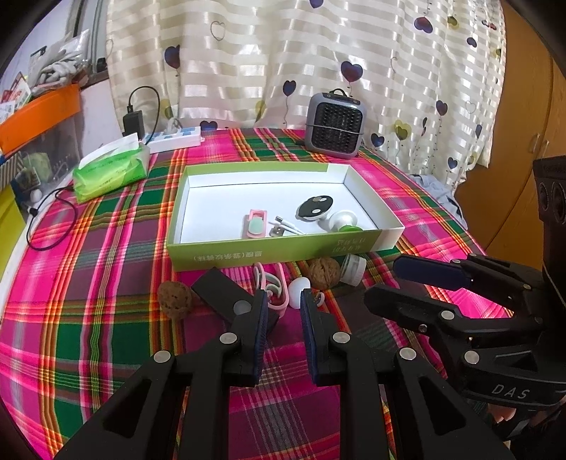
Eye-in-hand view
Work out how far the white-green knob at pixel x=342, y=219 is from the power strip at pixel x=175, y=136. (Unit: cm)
38.0 centimeters
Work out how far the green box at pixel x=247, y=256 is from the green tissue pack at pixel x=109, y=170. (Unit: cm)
27.6 centimeters
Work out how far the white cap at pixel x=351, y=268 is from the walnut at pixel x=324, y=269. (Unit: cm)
2.6 centimeters
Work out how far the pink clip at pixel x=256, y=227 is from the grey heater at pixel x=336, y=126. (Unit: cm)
30.6 centimeters
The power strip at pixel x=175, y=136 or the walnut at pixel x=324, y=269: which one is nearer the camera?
the walnut
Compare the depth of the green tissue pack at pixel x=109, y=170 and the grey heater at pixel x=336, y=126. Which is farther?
the grey heater
